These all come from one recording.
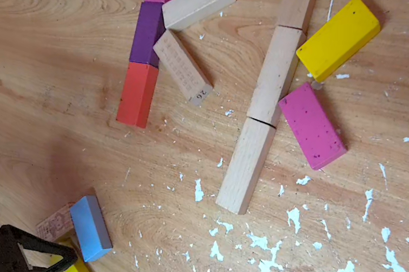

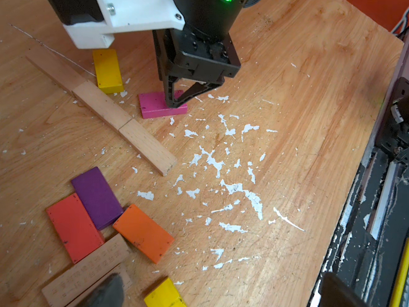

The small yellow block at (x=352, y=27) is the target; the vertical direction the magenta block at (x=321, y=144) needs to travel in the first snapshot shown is up.
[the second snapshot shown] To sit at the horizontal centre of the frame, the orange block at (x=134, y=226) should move right.
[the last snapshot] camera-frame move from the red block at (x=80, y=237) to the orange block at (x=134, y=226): 49 mm right, 7 mm up and 14 mm forward
